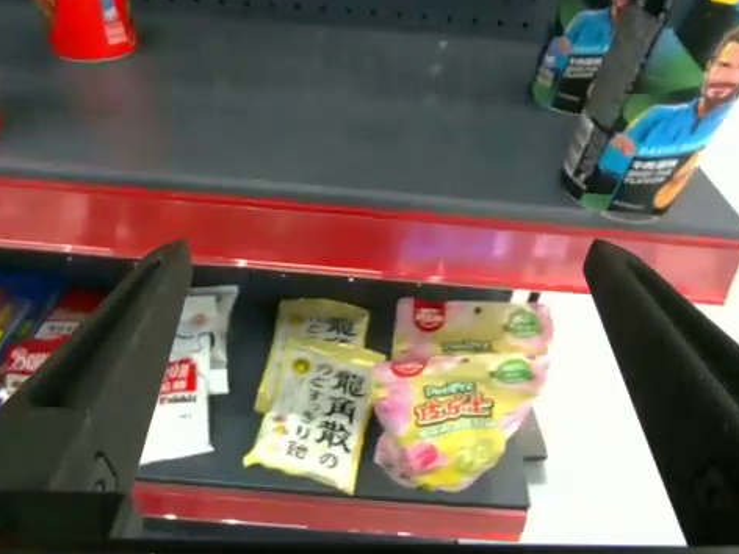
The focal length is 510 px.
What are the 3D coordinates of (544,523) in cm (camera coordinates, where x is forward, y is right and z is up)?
(113.9, 38.0, -53.9)

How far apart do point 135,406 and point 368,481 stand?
56.8 centimetres

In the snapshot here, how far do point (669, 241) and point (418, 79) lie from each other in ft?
0.752

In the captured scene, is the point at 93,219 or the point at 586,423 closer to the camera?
the point at 93,219

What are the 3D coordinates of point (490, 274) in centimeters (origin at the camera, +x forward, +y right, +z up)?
(31.2, 7.2, 0.1)

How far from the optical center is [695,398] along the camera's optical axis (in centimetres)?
8.6

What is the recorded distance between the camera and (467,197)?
1.005 ft

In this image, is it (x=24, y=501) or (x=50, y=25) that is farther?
(x=50, y=25)

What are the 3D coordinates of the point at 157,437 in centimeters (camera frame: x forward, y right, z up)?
(60.1, -25.3, -19.1)

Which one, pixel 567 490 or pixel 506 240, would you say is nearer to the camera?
pixel 506 240

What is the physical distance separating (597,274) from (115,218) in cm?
26.3

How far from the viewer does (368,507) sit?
605 mm

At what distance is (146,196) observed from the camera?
285 mm

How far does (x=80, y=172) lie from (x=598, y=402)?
1.365 meters

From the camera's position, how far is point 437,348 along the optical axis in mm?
545

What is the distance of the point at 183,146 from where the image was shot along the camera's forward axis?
320 millimetres

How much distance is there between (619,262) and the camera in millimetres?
117

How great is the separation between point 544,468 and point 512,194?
3.556ft

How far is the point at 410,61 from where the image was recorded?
0.453 m

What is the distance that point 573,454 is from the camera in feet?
4.111

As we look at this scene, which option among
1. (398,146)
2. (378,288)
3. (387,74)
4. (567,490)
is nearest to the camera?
(398,146)

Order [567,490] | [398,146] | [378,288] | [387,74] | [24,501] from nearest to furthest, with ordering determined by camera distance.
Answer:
[24,501] → [398,146] → [387,74] → [378,288] → [567,490]

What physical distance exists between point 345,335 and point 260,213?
1.521 ft
